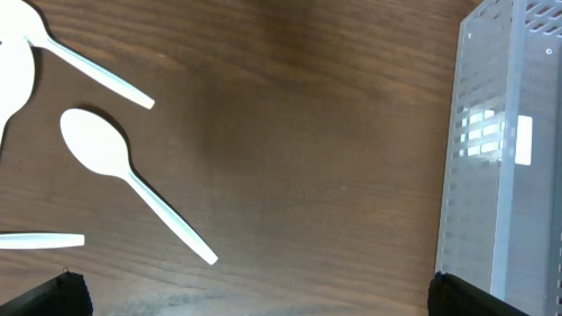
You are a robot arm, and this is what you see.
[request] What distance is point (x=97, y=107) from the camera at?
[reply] Looks like 29.5 cm.
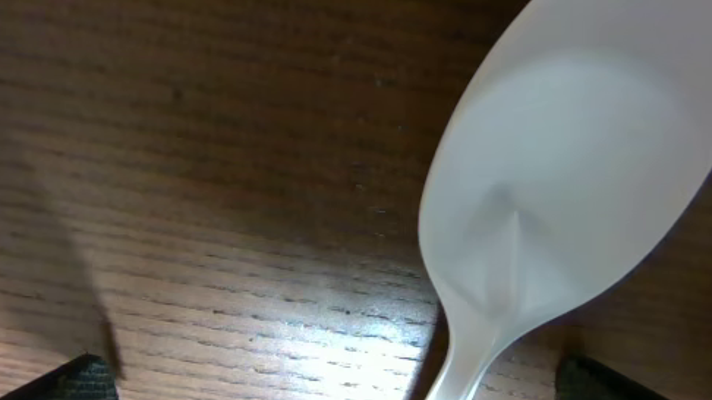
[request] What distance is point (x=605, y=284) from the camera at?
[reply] Looks like 8.3 cm.
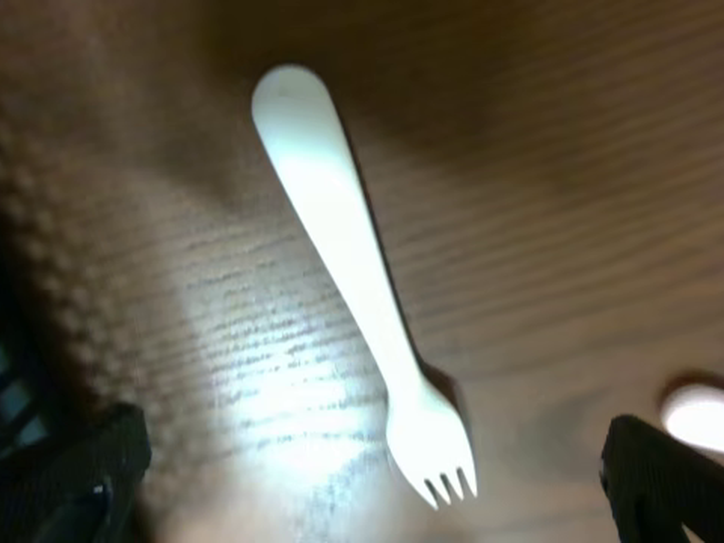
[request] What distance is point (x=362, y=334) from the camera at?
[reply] Looks like 16.2 cm.
